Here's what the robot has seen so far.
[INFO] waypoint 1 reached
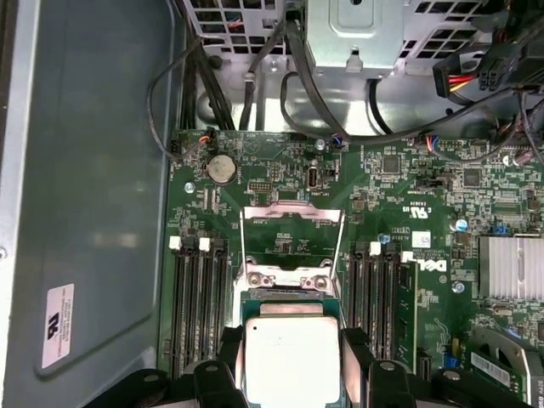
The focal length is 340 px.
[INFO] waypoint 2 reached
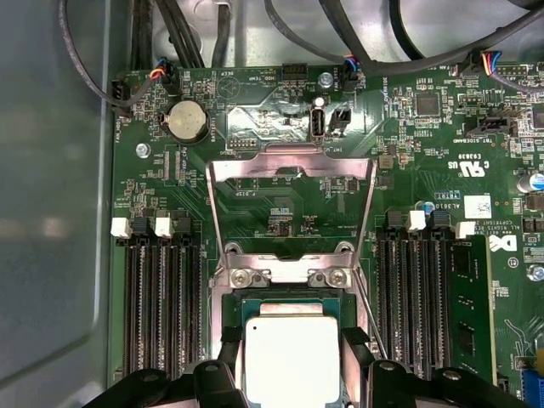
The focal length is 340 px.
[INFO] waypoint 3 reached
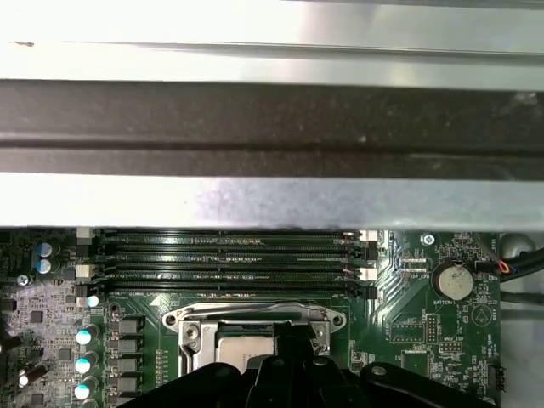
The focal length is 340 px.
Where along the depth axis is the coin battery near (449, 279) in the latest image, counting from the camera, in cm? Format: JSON {"answer_cm": 18.8}
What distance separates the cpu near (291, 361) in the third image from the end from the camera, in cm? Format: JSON {"answer_cm": 14.6}
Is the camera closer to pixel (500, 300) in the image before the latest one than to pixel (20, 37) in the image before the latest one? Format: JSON {"answer": false}
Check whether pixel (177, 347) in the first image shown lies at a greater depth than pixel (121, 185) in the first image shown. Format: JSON {"answer": true}
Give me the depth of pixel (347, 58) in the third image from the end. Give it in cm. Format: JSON {"answer_cm": 16.7}
